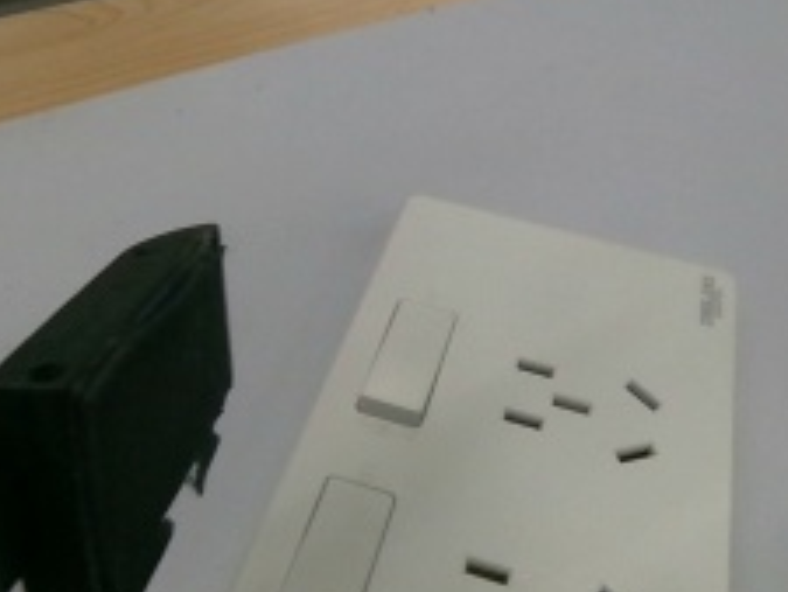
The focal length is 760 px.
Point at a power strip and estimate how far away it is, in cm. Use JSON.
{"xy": [499, 509], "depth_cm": 14.2}
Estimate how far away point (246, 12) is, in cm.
32.6
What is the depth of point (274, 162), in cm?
23.6
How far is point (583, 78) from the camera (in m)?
0.273
